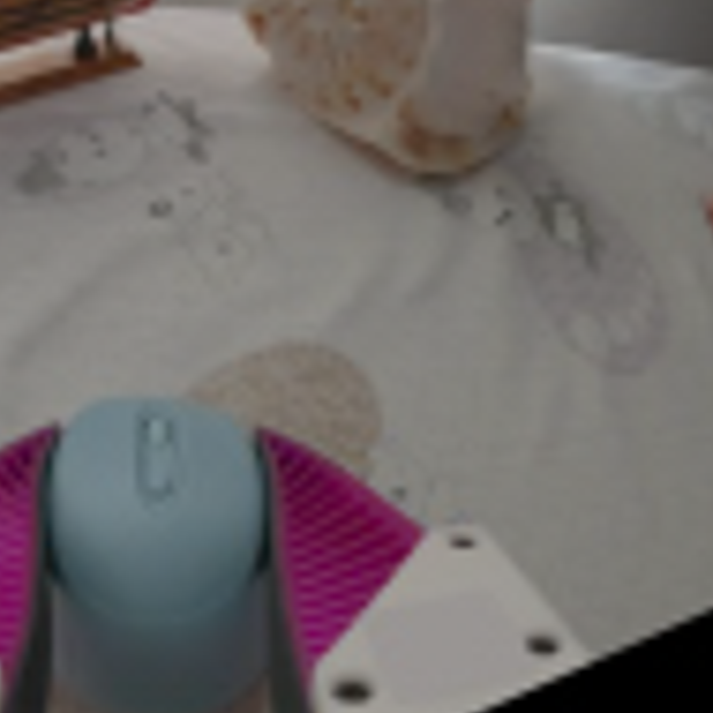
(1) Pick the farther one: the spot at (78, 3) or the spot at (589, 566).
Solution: The spot at (78, 3).
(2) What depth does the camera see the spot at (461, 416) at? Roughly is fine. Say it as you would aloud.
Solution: Two hundred forty-two millimetres.
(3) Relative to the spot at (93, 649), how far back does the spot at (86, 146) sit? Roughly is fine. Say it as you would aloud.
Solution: One hundred seventy millimetres.
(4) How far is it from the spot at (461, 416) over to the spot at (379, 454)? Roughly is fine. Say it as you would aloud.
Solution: Thirty-six millimetres.
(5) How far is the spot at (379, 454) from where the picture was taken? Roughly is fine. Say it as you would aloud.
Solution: Two hundred twenty-six millimetres.
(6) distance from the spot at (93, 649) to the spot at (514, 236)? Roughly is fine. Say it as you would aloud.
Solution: Two hundred fifty-seven millimetres.
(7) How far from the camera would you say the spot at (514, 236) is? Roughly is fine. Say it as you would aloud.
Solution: Three hundred ten millimetres.
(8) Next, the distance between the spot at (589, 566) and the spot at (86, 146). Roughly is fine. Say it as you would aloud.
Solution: Two hundred ninety-two millimetres.
